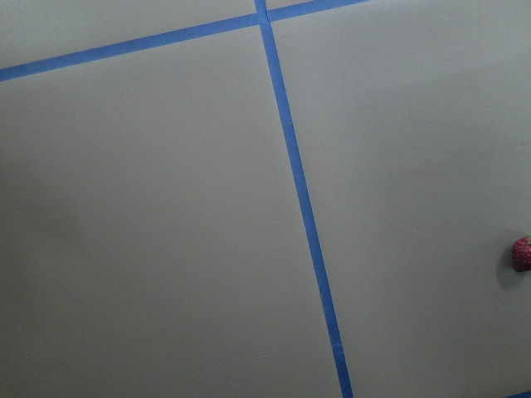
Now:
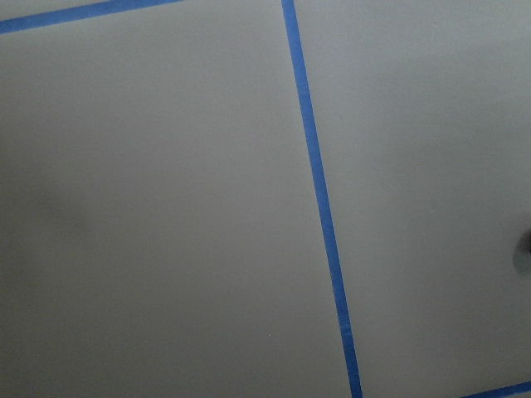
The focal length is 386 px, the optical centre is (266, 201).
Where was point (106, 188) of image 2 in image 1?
[104, 221]
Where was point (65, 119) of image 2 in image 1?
[64, 158]
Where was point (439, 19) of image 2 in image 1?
[412, 50]
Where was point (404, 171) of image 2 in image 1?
[386, 194]
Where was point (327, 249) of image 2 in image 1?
[316, 271]
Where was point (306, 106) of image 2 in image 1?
[290, 136]
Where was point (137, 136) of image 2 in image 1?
[131, 170]
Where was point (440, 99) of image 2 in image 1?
[418, 124]
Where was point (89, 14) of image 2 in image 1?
[83, 59]
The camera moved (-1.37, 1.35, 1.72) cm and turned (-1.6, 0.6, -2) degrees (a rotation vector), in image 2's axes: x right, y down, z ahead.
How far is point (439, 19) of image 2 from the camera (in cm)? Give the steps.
Match in image 1: (412, 50)
Lens distortion: small
Without the rotation = (412, 50) rotated by (1.6, -0.6, 2) degrees = (414, 43)
Shift in x = 414 - 439 = -25 px
Pixels from centre = 414 - 266 = 148 px
Depth = (focal length * move right - pixels from centre * move ahead) / shift = (386 * (-1.37) - 148 * 1.72) / (-25) = (-528.82 - 254.56) / (-25) = -783.38 / (-25) = 31.3 cm
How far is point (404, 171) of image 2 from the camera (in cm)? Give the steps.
Match in image 1: (386, 194)
Lens distortion: small
Without the rotation = (386, 194) rotated by (1.6, -0.6, 2) degrees = (382, 187)
Shift in x = 382 - 404 = -22 px
Pixels from centre = 382 - 266 = 116 px
Depth = (focal length * move right - pixels from centre * move ahead) / shift = (386 * (-1.37) - 116 * 1.72) / (-22) = (-528.82 - 199.52) / (-22) = -728.34 / (-22) = 33.1 cm
